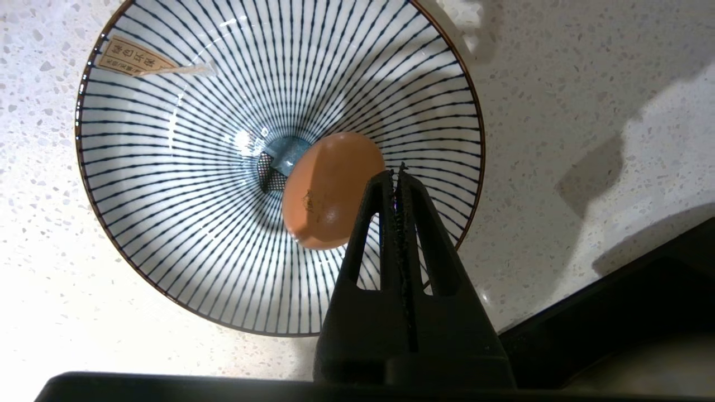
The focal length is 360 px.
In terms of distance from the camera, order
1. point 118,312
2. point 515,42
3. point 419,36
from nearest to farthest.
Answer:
point 419,36, point 515,42, point 118,312

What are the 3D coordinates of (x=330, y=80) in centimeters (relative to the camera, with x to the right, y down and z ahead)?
(-1.4, -5.9, 17.4)

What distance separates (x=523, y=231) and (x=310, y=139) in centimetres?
13.8

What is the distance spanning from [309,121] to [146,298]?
149 mm

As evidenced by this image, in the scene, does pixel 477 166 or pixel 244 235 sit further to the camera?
pixel 244 235

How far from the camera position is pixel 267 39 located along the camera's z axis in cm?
16.5

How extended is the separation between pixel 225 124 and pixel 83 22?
7.4 cm

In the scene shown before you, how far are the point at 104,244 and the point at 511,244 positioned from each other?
239 mm

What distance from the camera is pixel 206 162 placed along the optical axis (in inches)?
7.17

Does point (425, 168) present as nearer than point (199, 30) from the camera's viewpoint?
No

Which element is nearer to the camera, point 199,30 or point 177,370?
point 199,30

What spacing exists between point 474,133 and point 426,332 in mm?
116

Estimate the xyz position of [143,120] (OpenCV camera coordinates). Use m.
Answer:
(-0.102, -0.039, 0.169)

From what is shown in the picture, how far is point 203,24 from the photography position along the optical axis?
0.511 ft

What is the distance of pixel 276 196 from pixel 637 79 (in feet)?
0.66

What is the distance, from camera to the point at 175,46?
6.22 inches

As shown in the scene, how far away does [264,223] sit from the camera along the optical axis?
195 millimetres

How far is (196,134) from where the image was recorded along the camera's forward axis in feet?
0.58

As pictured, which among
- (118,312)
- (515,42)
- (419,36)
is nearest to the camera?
(419,36)

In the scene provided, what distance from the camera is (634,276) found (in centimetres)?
22.7

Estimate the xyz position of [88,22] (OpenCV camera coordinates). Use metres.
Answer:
(-0.122, -0.081, 0.160)

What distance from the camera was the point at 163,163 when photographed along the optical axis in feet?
0.59

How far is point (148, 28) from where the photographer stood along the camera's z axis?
0.481 feet
